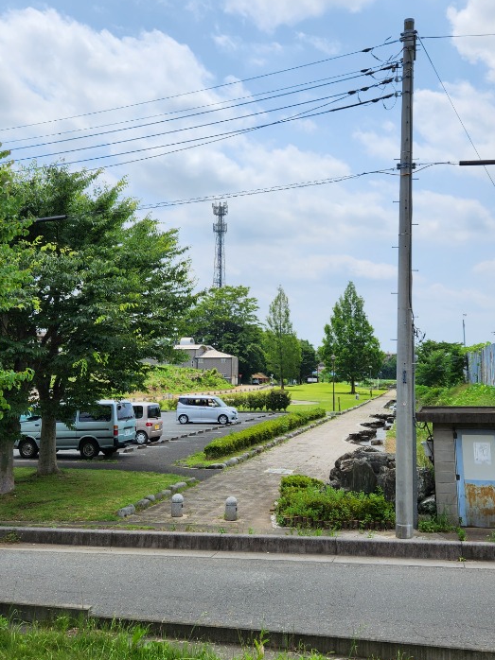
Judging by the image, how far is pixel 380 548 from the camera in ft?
33.7

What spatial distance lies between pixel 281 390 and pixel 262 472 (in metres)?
31.1

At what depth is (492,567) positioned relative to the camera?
9323 millimetres

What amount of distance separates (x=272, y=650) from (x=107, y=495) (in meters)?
9.16

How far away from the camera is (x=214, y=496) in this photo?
48.1ft

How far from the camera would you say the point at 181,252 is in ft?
59.2

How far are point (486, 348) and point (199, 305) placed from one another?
870 inches

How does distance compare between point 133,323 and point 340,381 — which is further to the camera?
point 340,381

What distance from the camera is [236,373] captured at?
3158 inches

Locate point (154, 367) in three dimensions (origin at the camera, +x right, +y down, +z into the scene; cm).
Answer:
(-241, 95, 1737)

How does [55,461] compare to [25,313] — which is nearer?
[25,313]

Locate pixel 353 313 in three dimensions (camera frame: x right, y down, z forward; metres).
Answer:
(9.31, -1.49, 57.55)

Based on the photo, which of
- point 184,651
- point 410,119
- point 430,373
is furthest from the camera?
point 430,373

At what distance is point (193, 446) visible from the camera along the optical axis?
79.1 feet

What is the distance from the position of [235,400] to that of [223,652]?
3776 centimetres

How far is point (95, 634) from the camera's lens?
6277 mm

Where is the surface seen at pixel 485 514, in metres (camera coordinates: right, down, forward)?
(3.91, 3.03, 10.94)

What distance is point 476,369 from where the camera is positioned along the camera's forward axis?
40582 millimetres

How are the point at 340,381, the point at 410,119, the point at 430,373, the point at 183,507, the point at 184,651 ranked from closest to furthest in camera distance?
the point at 184,651 < the point at 410,119 < the point at 183,507 < the point at 430,373 < the point at 340,381

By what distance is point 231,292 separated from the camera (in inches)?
2940

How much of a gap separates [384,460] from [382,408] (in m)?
31.6

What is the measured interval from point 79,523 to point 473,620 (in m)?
7.96

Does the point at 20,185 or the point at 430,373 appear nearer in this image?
the point at 20,185
